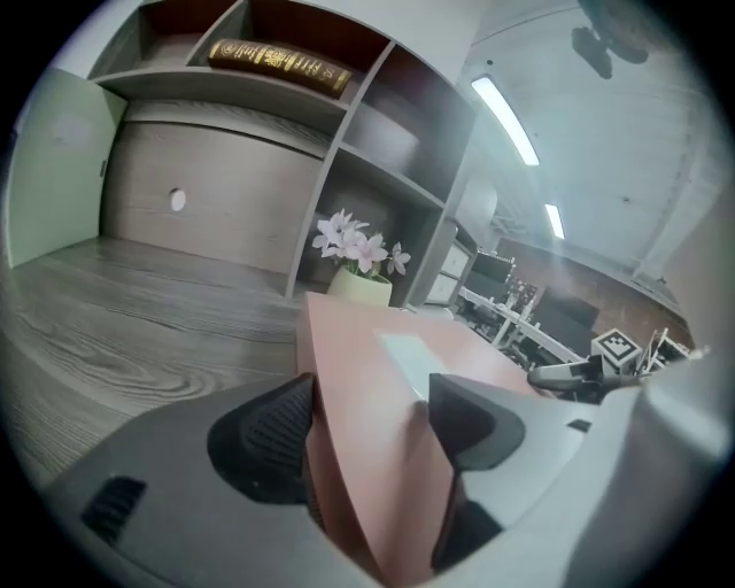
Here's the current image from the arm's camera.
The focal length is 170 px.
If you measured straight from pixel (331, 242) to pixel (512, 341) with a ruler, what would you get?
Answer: Roughly 2.624 meters.
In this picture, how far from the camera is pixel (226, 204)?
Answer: Roughly 0.280 meters.
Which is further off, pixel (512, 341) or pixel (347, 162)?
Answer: Pixel (512, 341).
